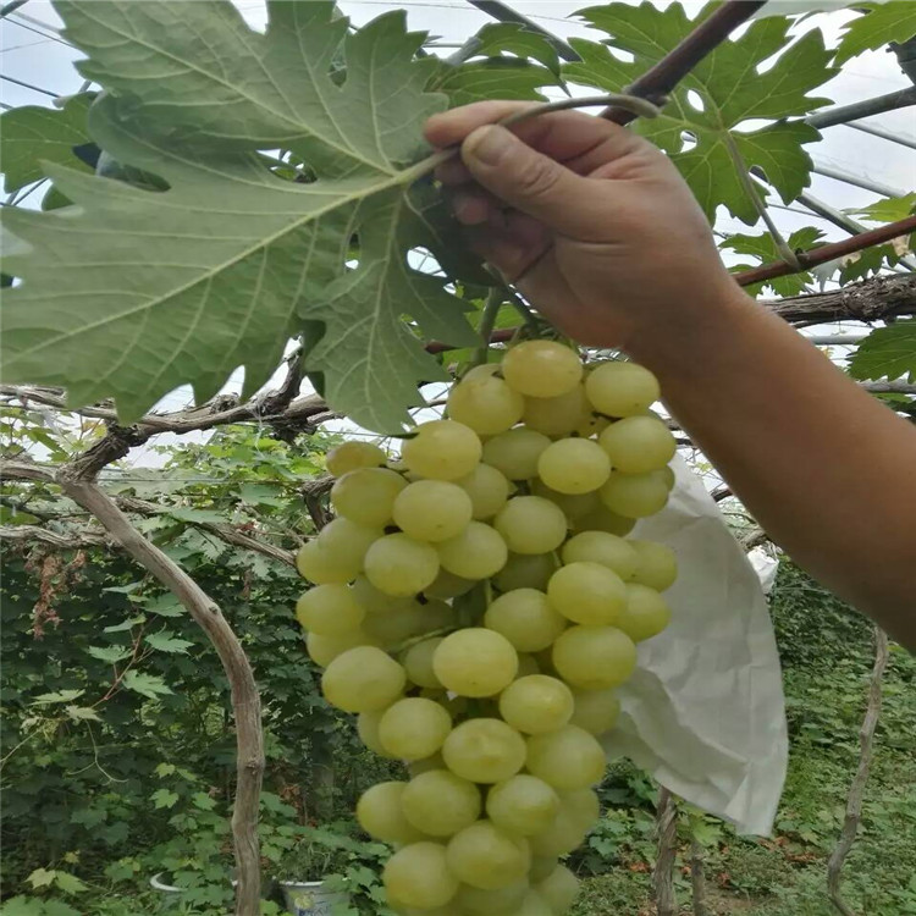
Query: Width across the green grape @ (x=594, y=657), please. In centimetres, please.
Result: 2.0 centimetres
Query: Estimate depth: the leaf stem @ (x=760, y=204). In centimetres, please.
Result: 62.6 centimetres
Query: How far does the camera sit from the green grape @ (x=594, y=657) in centimetres?
Result: 45.3 centimetres
